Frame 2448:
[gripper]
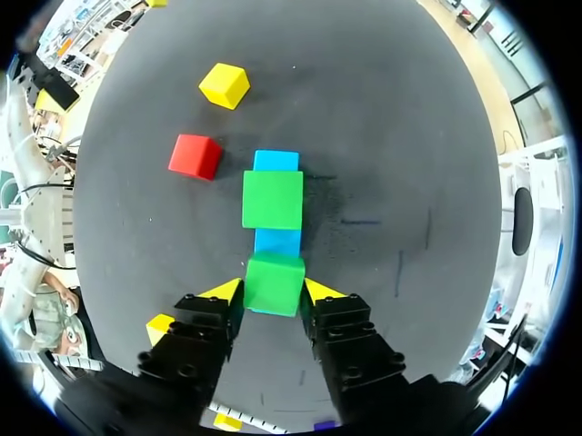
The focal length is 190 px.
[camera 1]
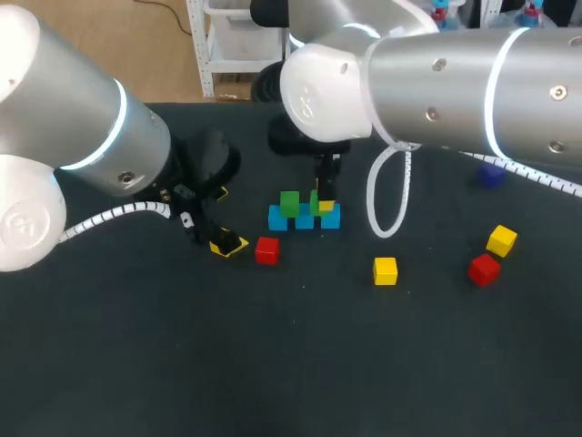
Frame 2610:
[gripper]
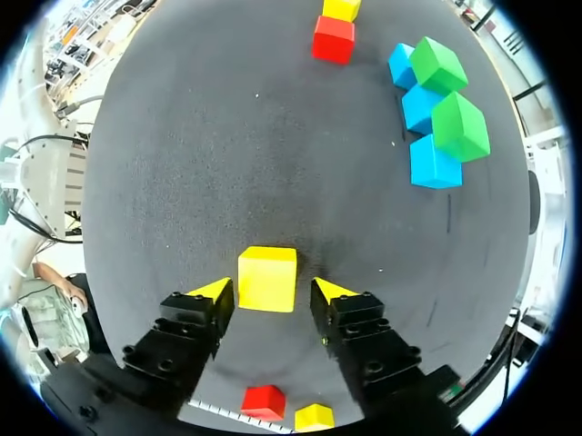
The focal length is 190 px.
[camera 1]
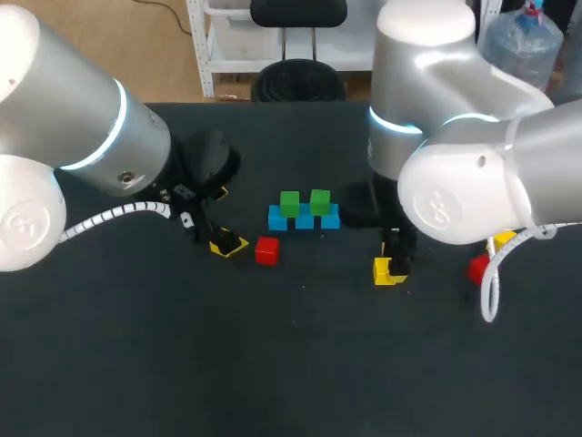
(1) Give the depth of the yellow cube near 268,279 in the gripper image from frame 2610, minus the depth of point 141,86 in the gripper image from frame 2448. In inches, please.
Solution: -3.0 in.
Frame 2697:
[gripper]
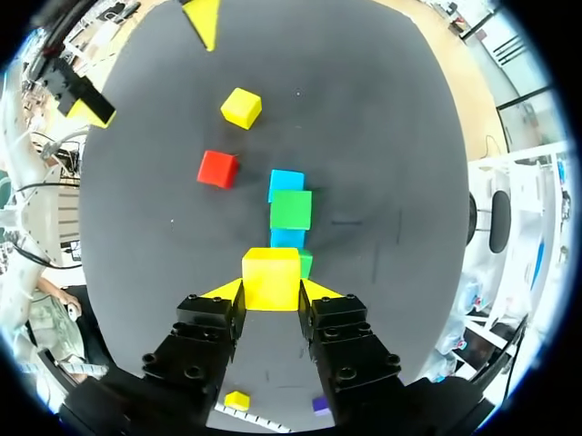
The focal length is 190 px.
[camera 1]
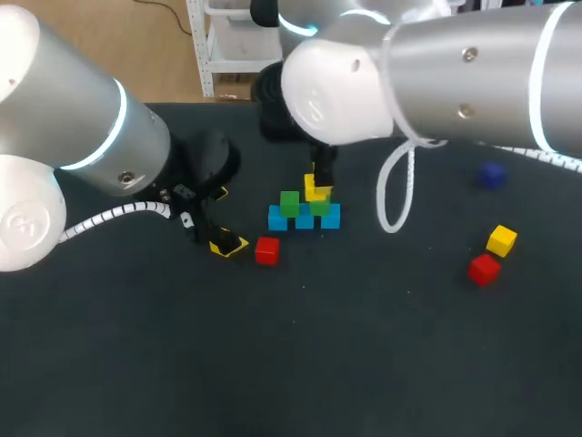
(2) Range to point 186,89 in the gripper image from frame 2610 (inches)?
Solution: Around 4.9 in.
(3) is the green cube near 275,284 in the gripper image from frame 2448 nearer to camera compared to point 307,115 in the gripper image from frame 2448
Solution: Yes.
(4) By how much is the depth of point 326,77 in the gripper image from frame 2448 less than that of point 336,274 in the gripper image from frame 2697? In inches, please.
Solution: 2.1 in.
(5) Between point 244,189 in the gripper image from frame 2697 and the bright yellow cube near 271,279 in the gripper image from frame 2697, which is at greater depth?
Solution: Point 244,189 in the gripper image from frame 2697.
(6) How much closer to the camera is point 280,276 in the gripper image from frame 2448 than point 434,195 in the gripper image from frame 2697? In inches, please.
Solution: 4.1 in.
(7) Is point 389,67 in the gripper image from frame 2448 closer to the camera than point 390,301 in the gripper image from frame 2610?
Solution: No.
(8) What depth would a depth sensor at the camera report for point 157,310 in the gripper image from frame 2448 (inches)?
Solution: Around 6.5 in.
